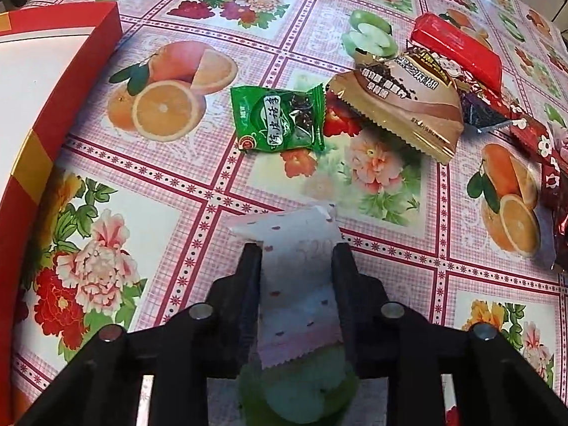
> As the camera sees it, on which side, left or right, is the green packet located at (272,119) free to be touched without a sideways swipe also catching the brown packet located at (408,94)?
Left.
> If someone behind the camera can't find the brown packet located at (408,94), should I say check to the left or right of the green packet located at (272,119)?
Right.
